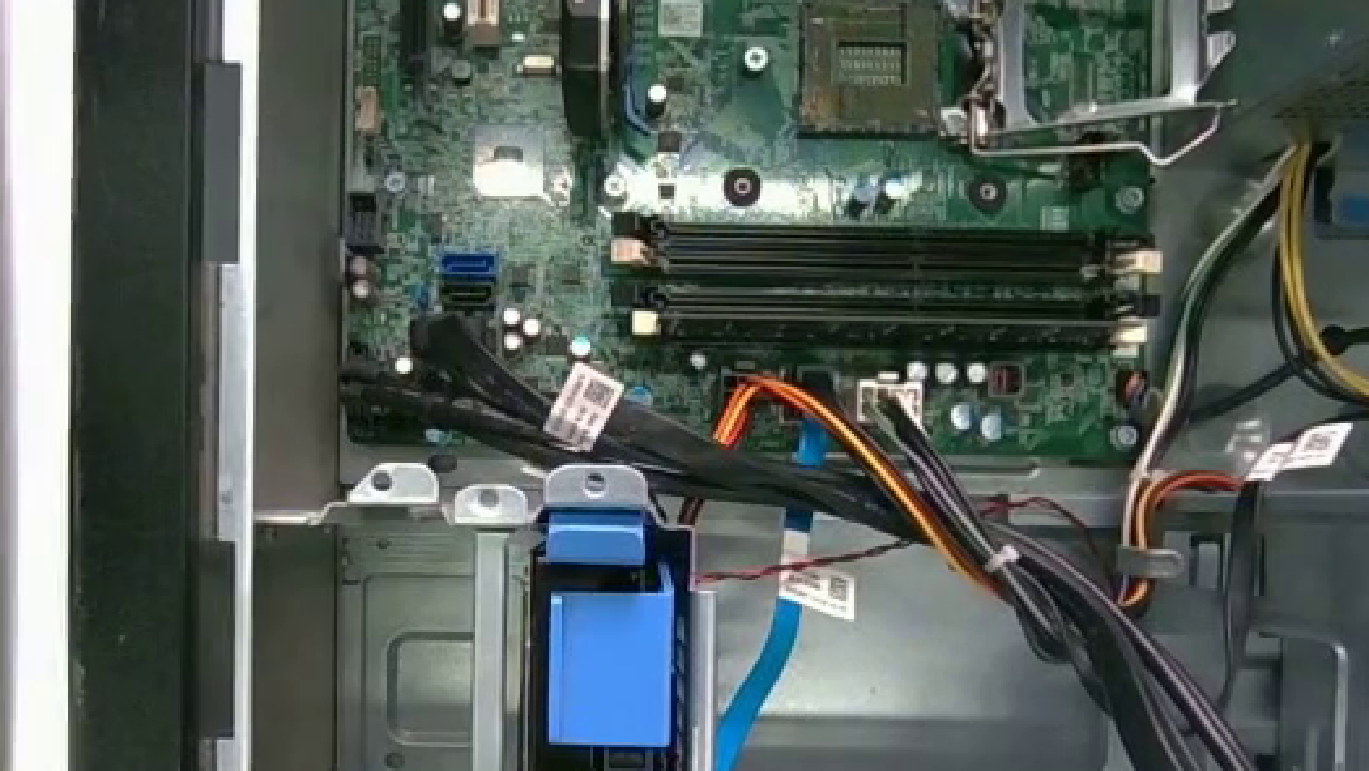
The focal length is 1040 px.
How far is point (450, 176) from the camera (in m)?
0.316
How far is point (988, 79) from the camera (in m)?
0.311
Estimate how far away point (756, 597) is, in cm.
33.6
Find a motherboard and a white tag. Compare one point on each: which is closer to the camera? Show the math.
Motherboard: at (654, 134), depth ≈ 31.6 cm
White tag: at (589, 395), depth ≈ 24.4 cm
Comparison: 24.4 < 31.6
Closer to the camera: white tag
